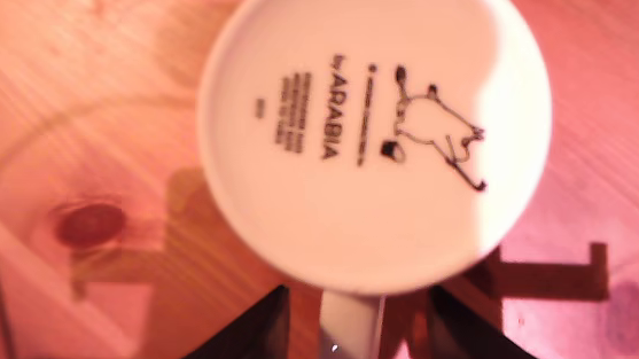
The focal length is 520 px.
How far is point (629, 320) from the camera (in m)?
0.17
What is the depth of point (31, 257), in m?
0.20
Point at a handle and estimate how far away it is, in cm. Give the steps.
Position in the image: (348, 351)
Opposite edges: (319, 342), (379, 348)
Size in pixels = sqrt((379 - 319)^2 + (348 - 342)^2) = 60 px
Physical size ≈ 1.5 cm
Distance = focal length * physical size / size in pixels = 520 * 1.5 / 60 = 13.0 cm
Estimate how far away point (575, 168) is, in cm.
17.7
